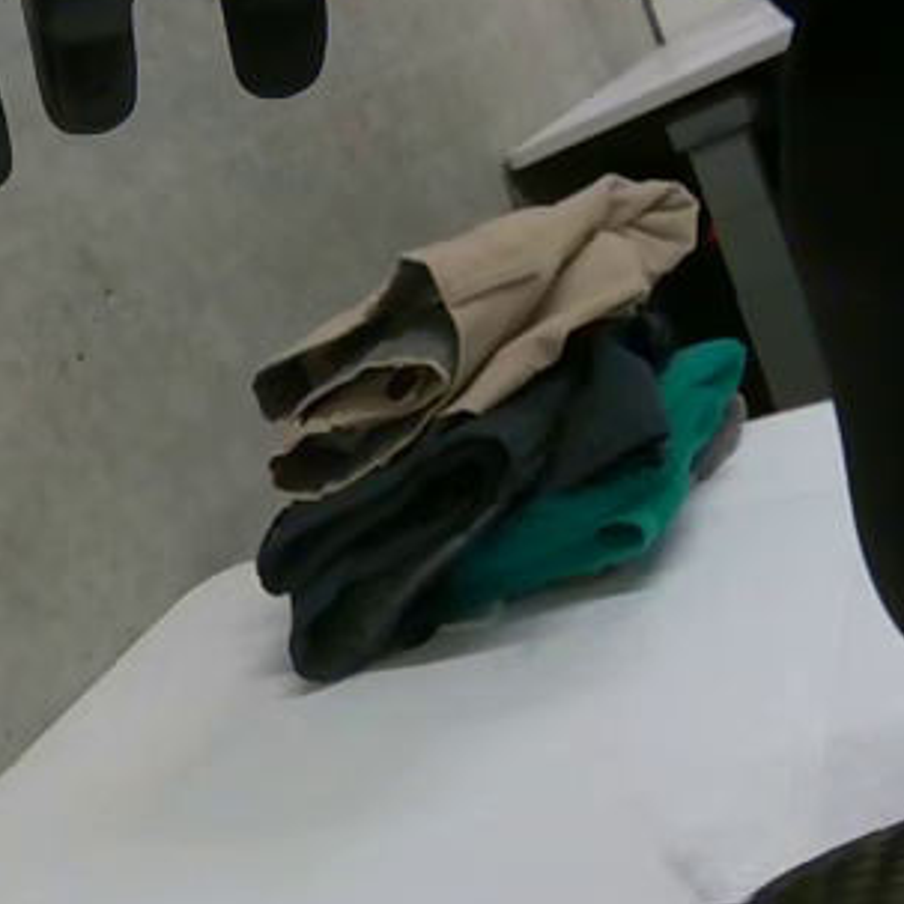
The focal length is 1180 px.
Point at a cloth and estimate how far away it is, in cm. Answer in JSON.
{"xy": [475, 311], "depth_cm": 55.5}
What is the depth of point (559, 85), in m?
1.981
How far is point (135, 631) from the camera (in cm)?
92.2
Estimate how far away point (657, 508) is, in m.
0.579
